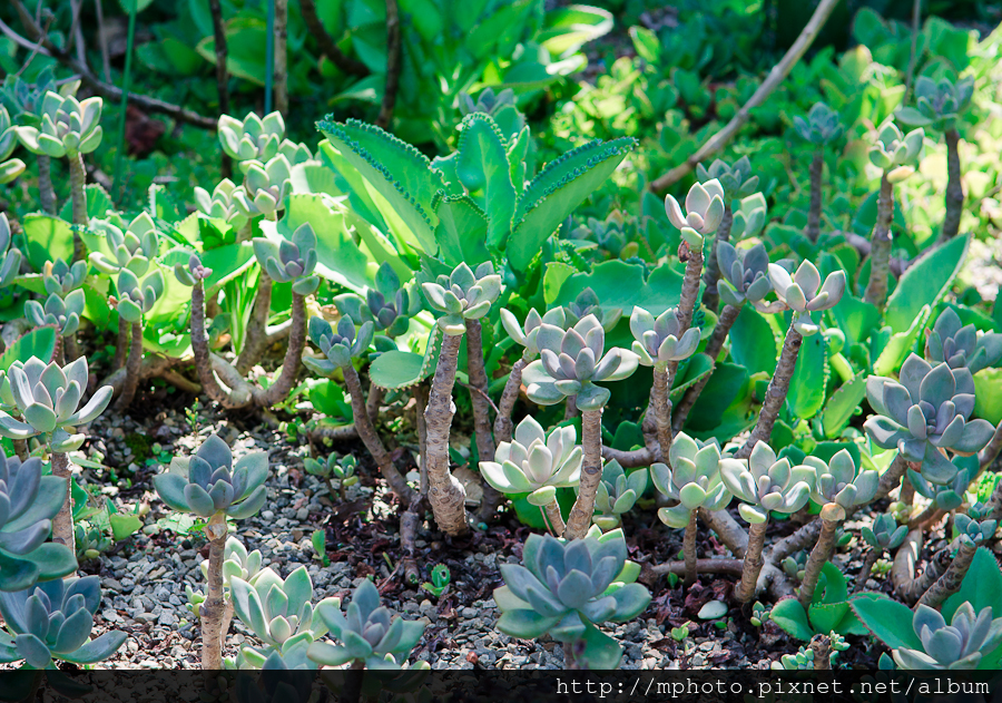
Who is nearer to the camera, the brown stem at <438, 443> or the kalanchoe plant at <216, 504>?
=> kalanchoe plant
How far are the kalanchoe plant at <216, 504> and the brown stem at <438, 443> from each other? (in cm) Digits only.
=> 19.8
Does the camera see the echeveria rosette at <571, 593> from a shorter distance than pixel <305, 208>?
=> yes
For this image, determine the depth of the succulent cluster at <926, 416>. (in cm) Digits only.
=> 93.6
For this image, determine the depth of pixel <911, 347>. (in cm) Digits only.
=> 122.5
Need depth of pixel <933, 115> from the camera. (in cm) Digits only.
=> 134.6
